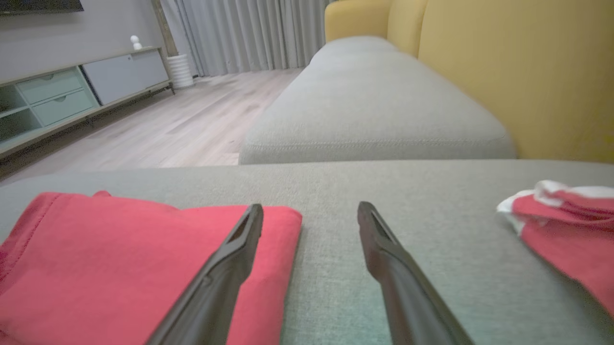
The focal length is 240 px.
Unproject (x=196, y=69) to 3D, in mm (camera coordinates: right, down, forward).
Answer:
(-1657, -1823, 3488)

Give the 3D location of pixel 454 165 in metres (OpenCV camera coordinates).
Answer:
(0.181, -0.032, 0.286)

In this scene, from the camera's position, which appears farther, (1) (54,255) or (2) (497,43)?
(2) (497,43)

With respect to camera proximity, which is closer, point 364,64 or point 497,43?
point 497,43

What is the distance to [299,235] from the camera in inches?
7.23

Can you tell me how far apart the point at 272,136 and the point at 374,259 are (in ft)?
1.434

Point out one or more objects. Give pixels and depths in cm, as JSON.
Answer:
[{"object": "low cabinet", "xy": [72, 91], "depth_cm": 162.8}]

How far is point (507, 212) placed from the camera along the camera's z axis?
177 mm

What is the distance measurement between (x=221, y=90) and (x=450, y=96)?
2565 mm

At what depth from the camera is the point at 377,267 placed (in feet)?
0.266

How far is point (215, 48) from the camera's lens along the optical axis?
3287mm

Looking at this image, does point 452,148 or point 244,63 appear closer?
point 452,148

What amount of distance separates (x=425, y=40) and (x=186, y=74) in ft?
9.133

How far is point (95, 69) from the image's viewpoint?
1765mm

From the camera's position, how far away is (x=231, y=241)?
0.087 meters

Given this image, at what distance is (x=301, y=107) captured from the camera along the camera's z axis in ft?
1.835

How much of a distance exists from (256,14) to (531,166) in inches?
143.98

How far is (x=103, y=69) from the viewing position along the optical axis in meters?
1.833
